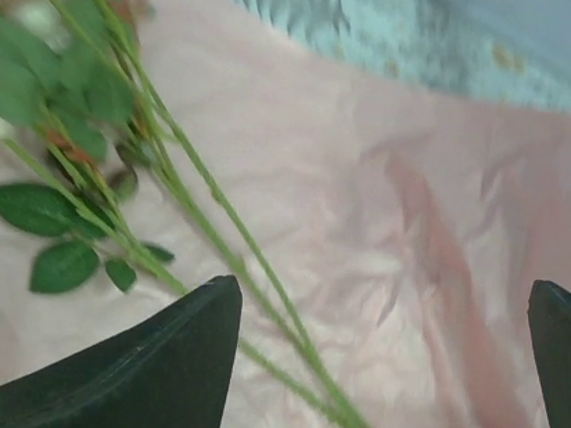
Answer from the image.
Q: Which would the camera see as farther away: the spot at pixel [524, 14] or the spot at pixel [293, 100]?
A: The spot at pixel [524, 14] lies farther out.
Q: What is the distance between the spot at pixel [322, 398] and the spot at pixel [198, 406], measured point to point?
A: About 33.2 cm apart.
Q: the camera and the spot at pixel [322, 398] more than 110 cm apart? Answer yes or no.
A: No.
Q: Which one is closer to the lens, the spot at pixel [270, 320] or the spot at pixel [517, 22], in this image?
A: I'd say the spot at pixel [270, 320].
